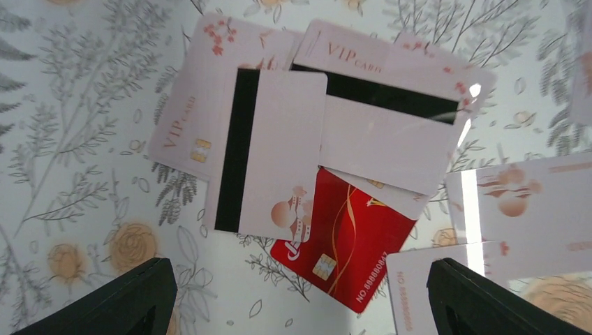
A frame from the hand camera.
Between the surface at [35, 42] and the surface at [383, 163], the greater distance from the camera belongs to the surface at [35, 42].
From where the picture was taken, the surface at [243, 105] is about 0.160 meters away.
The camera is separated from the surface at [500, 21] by 0.156 meters.
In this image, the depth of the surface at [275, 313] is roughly 0.149 meters.
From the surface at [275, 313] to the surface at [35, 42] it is 0.212 meters.
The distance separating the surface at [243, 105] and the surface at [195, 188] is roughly 0.051 meters.
